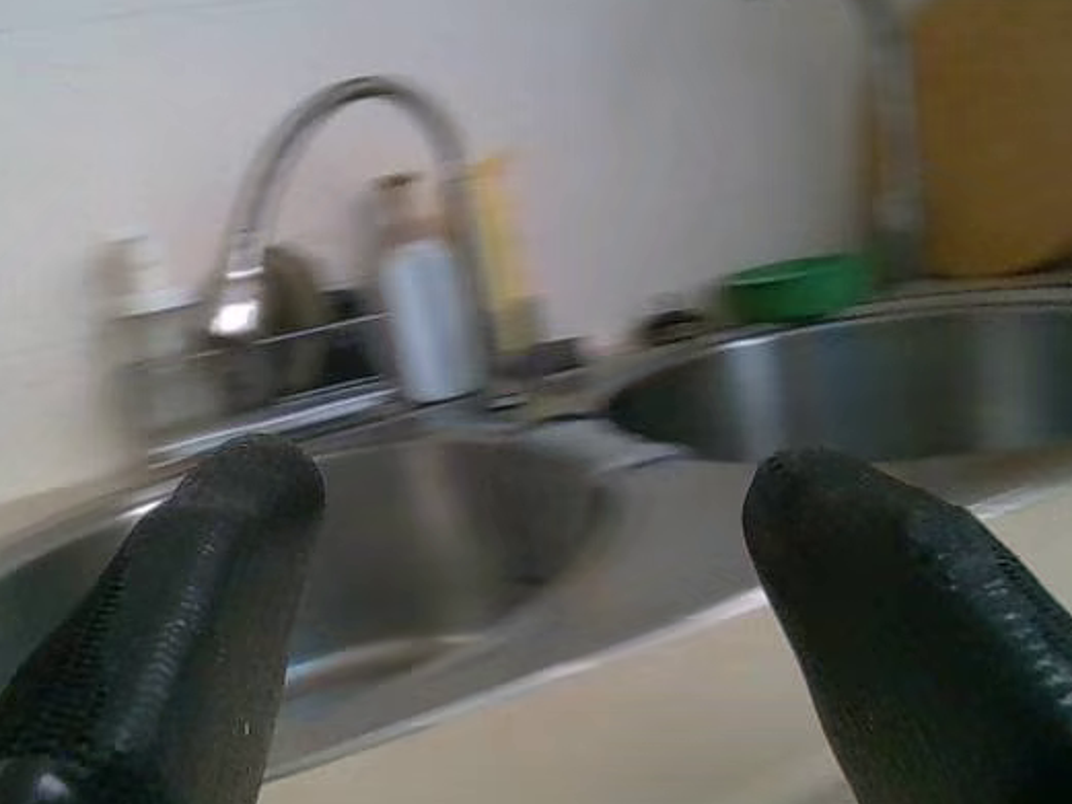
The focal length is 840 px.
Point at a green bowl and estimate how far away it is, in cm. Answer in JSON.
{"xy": [795, 284], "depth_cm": 74.7}
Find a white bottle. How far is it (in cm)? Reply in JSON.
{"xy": [433, 317], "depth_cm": 68.5}
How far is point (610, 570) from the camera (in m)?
0.33
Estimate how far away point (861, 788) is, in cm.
8.2
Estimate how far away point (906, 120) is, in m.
0.82
